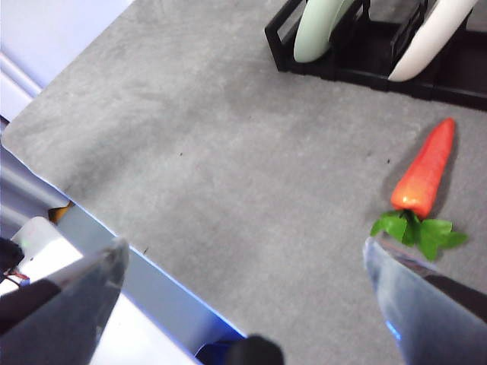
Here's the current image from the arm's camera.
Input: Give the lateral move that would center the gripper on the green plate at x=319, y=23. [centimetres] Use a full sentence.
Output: The left-right offset of the green plate at x=319, y=23 with respect to the end effector is 8.4 centimetres to the right.
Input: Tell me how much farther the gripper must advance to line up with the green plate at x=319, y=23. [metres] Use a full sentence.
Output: Projected onto the approach axis, the distance from the fingertips to the green plate at x=319, y=23 comes to 0.330 metres.
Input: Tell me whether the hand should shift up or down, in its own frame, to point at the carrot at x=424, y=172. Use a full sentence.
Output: In the gripper's frame, pointing straight at the carrot at x=424, y=172 requires the gripper to move down.
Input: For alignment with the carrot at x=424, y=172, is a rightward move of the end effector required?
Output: Yes.
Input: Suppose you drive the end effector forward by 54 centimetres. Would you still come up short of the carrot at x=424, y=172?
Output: No.
